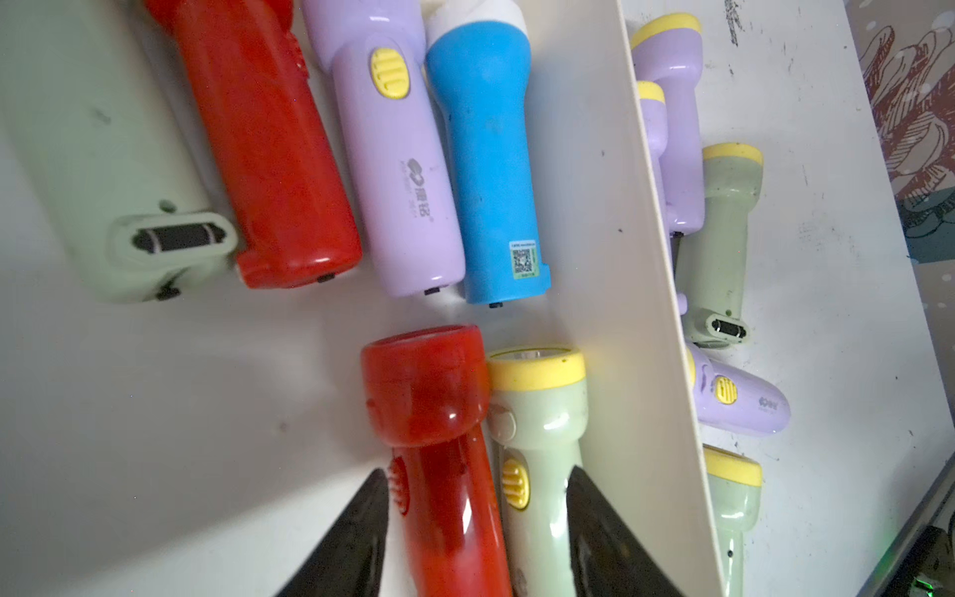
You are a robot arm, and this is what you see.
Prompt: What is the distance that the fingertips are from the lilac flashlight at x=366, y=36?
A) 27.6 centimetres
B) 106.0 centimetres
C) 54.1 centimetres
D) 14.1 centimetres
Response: D)

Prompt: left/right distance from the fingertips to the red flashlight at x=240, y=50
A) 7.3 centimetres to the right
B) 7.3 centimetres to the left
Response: B)

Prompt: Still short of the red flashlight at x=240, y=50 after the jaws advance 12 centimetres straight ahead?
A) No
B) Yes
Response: A)

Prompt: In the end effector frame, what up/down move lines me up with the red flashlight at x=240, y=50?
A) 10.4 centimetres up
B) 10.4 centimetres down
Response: A)

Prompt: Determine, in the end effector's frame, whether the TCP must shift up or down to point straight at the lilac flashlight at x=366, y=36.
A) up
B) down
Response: A)

